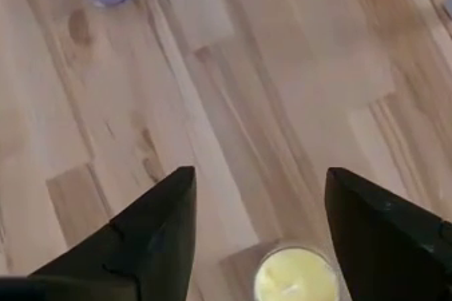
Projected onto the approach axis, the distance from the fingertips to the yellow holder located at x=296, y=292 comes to 106 mm.
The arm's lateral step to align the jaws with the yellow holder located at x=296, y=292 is 30 mm to the right.
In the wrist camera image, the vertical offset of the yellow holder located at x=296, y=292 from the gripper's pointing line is 135 mm down.
